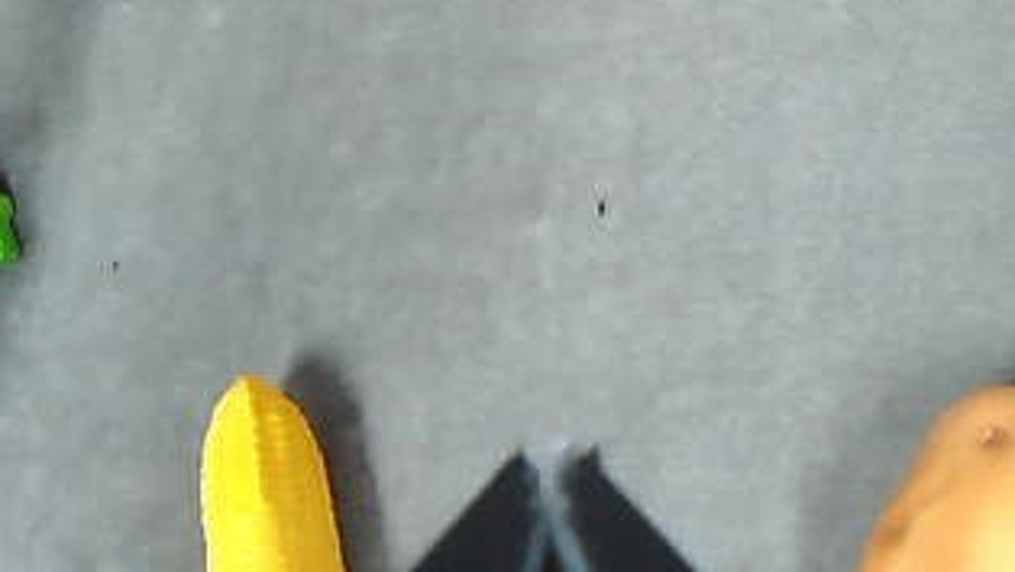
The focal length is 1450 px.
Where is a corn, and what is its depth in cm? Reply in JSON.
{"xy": [273, 547], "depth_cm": 45.4}
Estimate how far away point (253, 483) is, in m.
0.462
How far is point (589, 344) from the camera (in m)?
0.459
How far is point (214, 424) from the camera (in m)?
0.483
